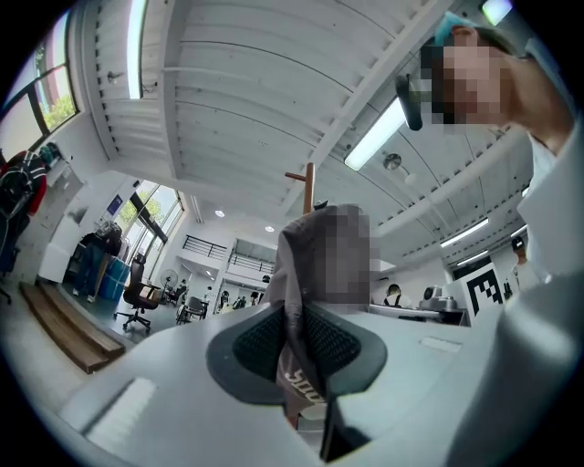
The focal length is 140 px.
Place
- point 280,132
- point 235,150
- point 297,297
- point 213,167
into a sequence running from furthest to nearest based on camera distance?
point 213,167 > point 235,150 > point 280,132 > point 297,297

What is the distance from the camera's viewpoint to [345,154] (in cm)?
150.3

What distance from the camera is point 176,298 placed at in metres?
4.562

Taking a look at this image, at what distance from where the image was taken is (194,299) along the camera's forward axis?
109.81 inches

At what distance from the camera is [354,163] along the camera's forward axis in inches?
48.26

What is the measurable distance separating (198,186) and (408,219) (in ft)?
12.071

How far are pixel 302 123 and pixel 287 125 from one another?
0.161m

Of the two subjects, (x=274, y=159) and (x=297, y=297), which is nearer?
(x=297, y=297)

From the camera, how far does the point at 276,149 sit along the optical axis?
1557 mm

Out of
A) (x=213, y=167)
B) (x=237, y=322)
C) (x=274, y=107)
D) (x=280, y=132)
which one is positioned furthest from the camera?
(x=213, y=167)

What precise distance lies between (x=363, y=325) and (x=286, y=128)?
5.766ft

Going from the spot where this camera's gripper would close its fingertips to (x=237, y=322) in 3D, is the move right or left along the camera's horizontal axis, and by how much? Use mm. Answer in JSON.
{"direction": "left", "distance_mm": 39}

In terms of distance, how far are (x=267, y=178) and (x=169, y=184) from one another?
1795mm

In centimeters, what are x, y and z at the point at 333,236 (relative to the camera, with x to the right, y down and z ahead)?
(3.9, 0.3, 12.4)

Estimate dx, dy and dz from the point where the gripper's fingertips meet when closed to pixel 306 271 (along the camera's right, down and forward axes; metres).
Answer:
(0.005, -0.020, 0.007)

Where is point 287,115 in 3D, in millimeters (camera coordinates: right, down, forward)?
(-37, -1248, 1197)

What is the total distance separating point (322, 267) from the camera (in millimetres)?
120

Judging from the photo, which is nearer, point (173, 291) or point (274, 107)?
point (274, 107)

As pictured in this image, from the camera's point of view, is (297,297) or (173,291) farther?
(173,291)

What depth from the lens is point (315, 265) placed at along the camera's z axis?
0.120m

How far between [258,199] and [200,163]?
1120 mm

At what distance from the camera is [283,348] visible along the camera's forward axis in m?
0.094

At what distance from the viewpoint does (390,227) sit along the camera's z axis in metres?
2.378

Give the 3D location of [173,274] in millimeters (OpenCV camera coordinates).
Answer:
(-4778, 1675, 4485)

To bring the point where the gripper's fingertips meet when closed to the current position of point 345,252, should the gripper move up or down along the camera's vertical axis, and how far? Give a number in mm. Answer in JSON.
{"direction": "up", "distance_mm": 35}

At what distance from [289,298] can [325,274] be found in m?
0.039

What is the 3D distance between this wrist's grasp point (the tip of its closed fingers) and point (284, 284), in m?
0.017
